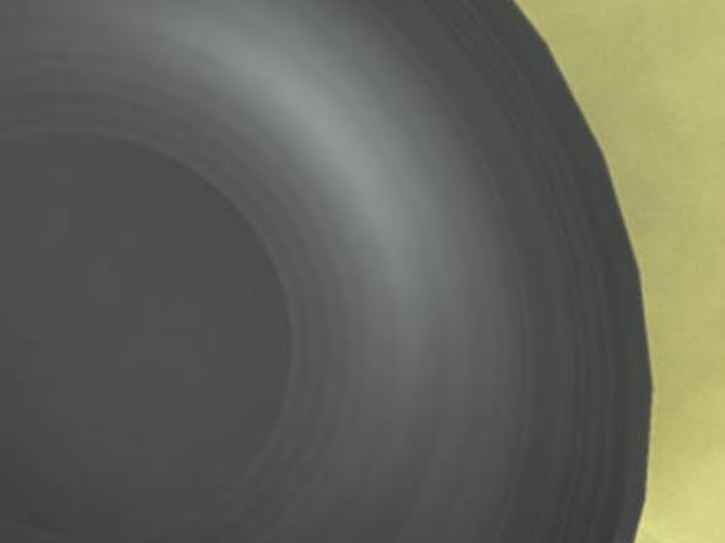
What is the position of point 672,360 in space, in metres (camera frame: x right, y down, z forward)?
(0.059, 0.017, 0.207)

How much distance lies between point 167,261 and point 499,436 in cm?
6.9

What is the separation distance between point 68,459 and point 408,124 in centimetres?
9.3

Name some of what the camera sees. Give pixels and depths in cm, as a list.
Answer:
- bowl (169, 311): 20.7 cm

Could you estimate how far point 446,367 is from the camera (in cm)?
19.4

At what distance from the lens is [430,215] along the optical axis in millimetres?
188

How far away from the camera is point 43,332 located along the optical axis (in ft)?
0.685

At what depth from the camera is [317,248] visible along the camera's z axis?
202mm

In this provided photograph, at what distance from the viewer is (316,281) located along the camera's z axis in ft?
0.667

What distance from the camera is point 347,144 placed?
192 millimetres

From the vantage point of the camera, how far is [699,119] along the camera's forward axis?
0.199 meters

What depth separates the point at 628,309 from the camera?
0.150 m

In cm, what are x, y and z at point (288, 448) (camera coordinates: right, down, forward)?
(-1.4, 3.4, 21.0)
